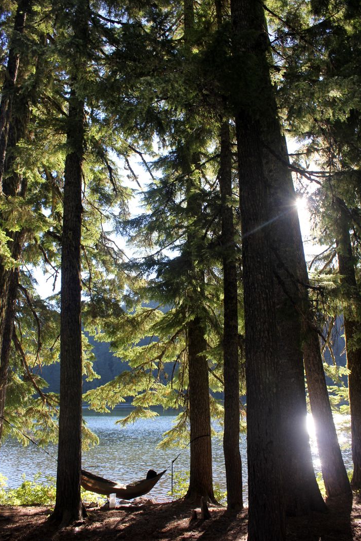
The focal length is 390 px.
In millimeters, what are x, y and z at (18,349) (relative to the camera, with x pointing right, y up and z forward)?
(-3373, -1656, 8213)

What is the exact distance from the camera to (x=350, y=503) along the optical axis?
17.6ft

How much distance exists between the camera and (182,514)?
18.6 ft

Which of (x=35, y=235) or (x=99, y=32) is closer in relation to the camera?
(x=99, y=32)

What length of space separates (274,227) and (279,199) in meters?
0.41

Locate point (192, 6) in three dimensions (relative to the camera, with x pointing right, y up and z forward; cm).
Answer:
(21, 471, 704)

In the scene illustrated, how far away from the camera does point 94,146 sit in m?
6.46

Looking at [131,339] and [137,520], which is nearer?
[137,520]

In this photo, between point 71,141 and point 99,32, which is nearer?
point 99,32

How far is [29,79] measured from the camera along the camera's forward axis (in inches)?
224

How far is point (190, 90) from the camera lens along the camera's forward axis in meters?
4.45

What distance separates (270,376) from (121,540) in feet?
8.45

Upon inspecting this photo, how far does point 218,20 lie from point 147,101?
12.3 ft

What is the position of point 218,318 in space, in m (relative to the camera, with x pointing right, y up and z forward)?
(0.78, -0.99, 8.11)

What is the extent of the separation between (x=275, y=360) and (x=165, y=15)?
4855 millimetres

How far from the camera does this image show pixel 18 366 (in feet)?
28.6

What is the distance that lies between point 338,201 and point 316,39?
7.27 ft

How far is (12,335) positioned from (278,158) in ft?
20.5

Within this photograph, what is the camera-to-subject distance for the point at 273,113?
443 centimetres

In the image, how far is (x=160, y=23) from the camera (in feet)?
17.3

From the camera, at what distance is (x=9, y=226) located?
18.5 feet

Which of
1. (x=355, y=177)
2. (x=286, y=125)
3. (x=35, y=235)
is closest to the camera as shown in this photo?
(x=355, y=177)

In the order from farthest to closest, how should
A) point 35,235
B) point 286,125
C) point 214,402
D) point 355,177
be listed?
point 214,402 → point 35,235 → point 286,125 → point 355,177
